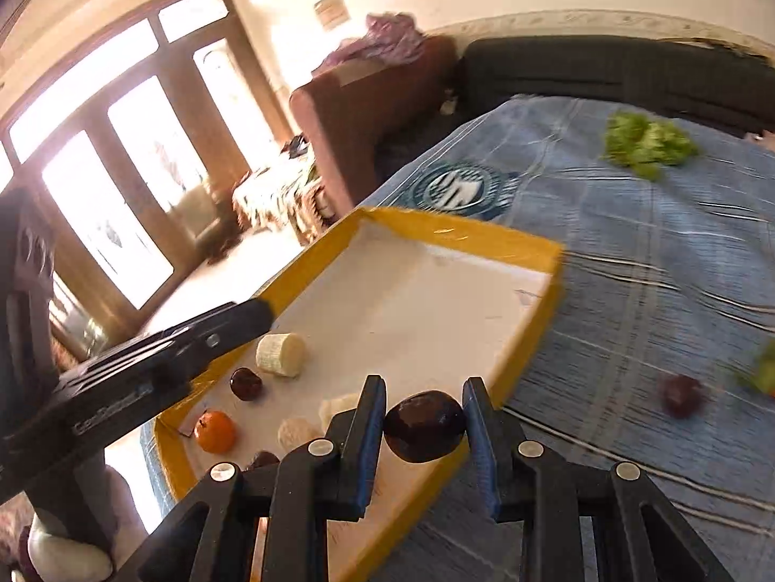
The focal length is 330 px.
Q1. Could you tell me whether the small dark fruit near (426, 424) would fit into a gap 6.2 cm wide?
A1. yes

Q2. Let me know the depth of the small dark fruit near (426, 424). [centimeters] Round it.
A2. 10

